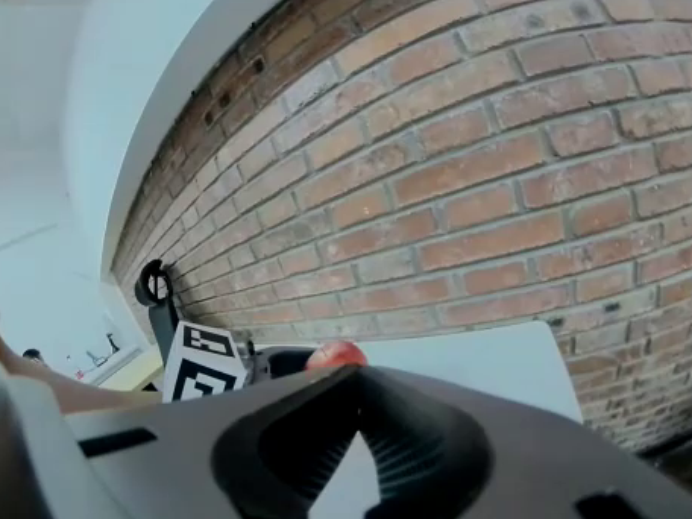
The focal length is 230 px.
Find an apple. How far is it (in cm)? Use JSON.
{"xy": [333, 357], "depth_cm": 25.4}
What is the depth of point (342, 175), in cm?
37.3
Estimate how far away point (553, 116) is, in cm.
23.3
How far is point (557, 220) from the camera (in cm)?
27.8
